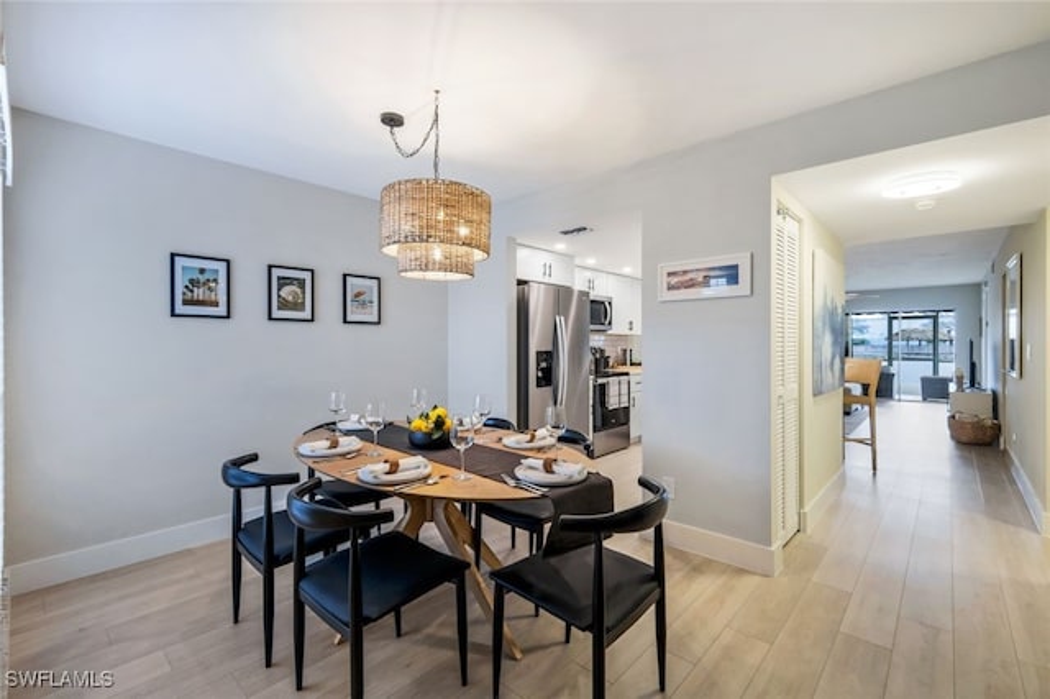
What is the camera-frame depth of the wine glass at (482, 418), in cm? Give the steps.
Edge pixels: (481, 393), (481, 437)
Physical size across the line of sight ≈ 22.7 cm
Size in the image = 437 - 393 = 44 px
Focal length ≈ 470 px
Depth = focal length · physical size / size in the image = 470 · 22.7 / 44 = 242.5 cm
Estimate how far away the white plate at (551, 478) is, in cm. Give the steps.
Edge pixels: (514, 474), (588, 473)
Physical size across the line of sight ≈ 29.2 cm
Size in the image = √((588 - 514)² + (474 - 473)²) = 74 px
Depth = focal length · physical size / size in the image = 470 · 29.2 / 74 = 185.5 cm
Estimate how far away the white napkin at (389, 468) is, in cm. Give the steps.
Edge pixels: (357, 475), (430, 466)
Physical size across the line of sight ≈ 30.4 cm
Size in the image = √((430 - 357)² + (475 - 466)²) = 74 px
Depth = focal length · physical size / size in the image = 470 · 30.4 / 74 = 193.1 cm
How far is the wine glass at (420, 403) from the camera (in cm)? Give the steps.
Edge pixels: (415, 387), (412, 419)
Physical size across the line of sight ≈ 18.8 cm
Size in the image = √((415 - 412)² + (419 - 387)²) = 32 px
Depth = focal length · physical size / size in the image = 470 · 18.8 / 32 = 276.1 cm
